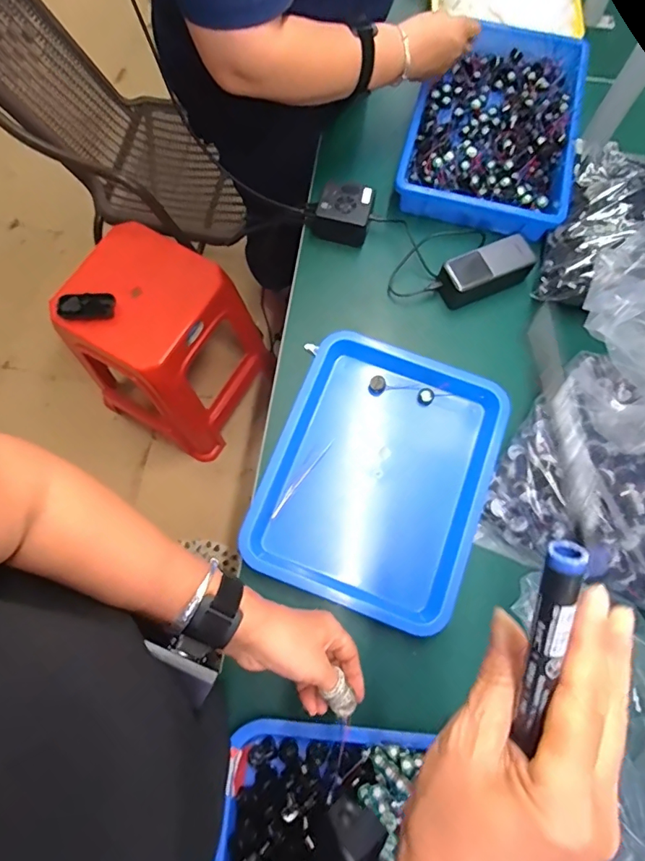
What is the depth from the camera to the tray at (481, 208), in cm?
73.9
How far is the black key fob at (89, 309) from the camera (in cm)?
94.1
